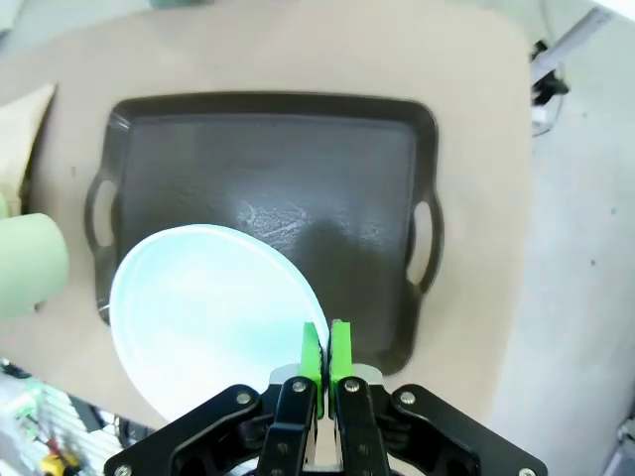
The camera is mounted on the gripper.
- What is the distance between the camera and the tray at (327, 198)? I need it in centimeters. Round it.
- ~37 cm
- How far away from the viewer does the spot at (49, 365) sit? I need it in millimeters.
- ~456 mm
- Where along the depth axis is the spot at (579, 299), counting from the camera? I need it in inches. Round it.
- ~47 in
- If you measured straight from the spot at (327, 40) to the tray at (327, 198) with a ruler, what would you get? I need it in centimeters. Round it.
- ~18 cm
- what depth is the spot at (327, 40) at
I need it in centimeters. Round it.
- ~36 cm
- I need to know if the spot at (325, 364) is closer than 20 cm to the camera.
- yes
